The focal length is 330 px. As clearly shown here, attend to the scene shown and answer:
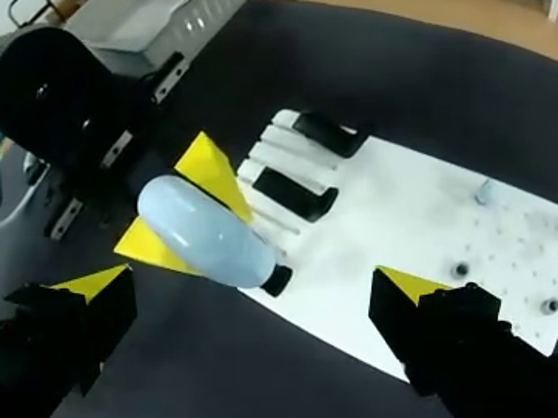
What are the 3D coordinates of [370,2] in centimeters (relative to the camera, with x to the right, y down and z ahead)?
(49.7, -105.6, 140.7)

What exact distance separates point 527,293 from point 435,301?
16.8 cm

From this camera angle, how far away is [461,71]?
265mm

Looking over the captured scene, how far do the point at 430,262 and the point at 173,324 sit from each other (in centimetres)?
20.2

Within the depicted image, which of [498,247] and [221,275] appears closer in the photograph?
[221,275]

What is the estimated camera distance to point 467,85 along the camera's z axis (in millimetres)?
257

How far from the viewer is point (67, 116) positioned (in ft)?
0.49

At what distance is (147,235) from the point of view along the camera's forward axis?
0.422 ft

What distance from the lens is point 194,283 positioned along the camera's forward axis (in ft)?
0.85

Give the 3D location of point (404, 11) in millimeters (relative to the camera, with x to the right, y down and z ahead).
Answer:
(645, -954, 1320)

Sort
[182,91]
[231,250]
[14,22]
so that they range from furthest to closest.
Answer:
[14,22] → [182,91] → [231,250]

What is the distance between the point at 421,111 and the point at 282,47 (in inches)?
7.21

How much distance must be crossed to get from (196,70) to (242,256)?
0.34 m

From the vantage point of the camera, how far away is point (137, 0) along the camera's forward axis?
526mm

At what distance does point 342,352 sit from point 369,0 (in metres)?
1.75

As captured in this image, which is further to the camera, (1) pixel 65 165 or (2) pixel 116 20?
(2) pixel 116 20

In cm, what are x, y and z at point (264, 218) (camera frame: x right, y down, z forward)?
(-1.2, 0.7, 26.0)

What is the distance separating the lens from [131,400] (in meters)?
0.23

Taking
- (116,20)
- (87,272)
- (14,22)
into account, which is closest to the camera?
(87,272)

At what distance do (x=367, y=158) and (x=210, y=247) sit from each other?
0.18 m

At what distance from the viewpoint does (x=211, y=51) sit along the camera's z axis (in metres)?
0.39

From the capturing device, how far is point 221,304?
246mm

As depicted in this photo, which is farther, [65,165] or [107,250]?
[107,250]
